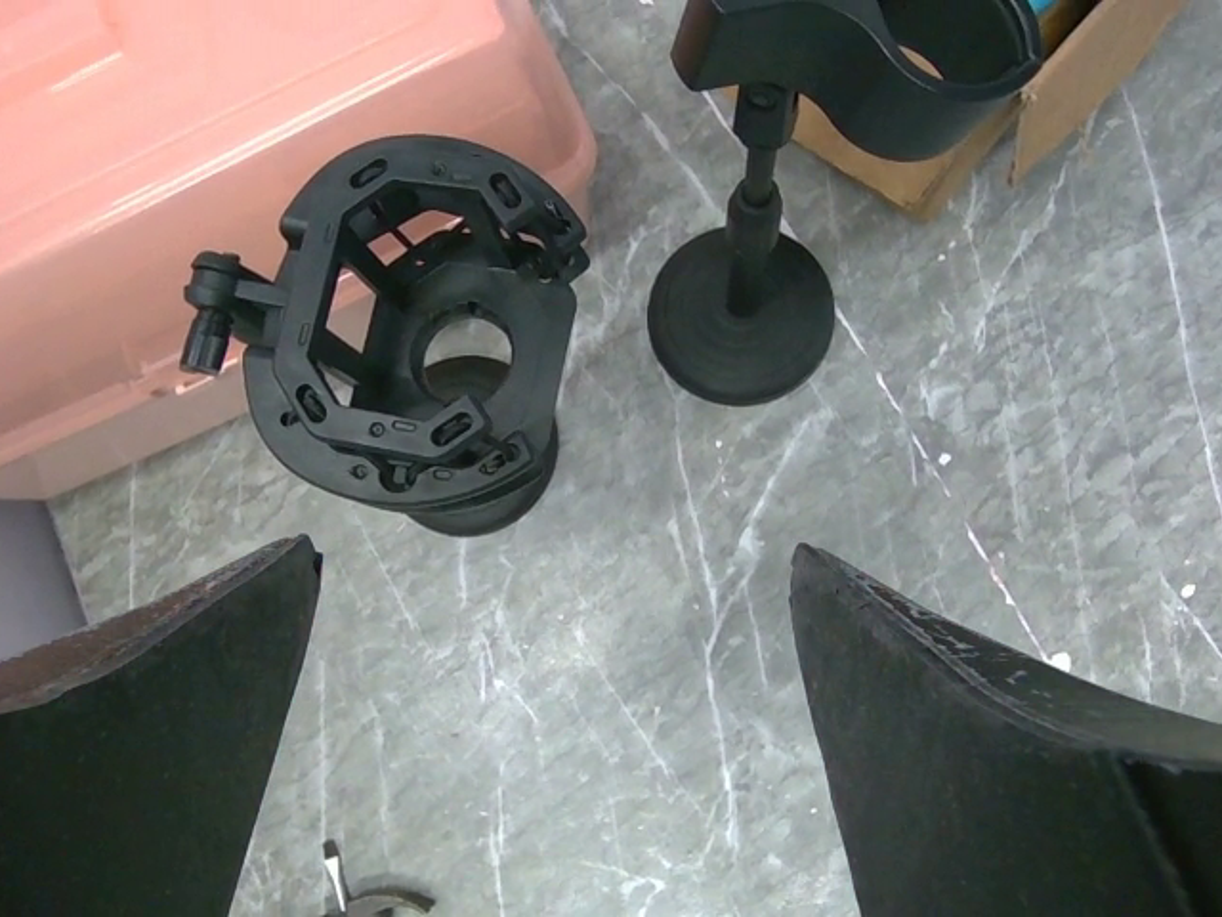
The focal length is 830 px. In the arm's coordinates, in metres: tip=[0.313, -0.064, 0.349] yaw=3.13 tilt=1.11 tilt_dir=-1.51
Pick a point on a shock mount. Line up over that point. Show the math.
Shock mount: at (415, 335)
Where the gripper would land: (649, 620)
Gap right in the picture ≈ -0.061 m
Gap up in the picture ≈ 0.080 m
Picture right, in the arm's axes = (cos(yaw), sin(yaw)) = (cos(3.13), sin(3.13)) = (-1.000, 0.012)
Picture up, in the arm's axes = (-sin(yaw), cos(yaw)) = (-0.012, -1.000)
Move = gap right · picture right + gap up · picture up = -0.061 · (-1.000, 0.012) + 0.080 · (-0.012, -1.000) = (0.060, -0.081) m
Goal = tip + move = (0.313, -0.064) + (0.060, -0.081) = (0.373, -0.145) m
Length of the move = √(0.060² + (-0.081)²) = 0.101 m
Lined up before the move (within 0.02 m)? 0.101 ≥ 0.02, so no
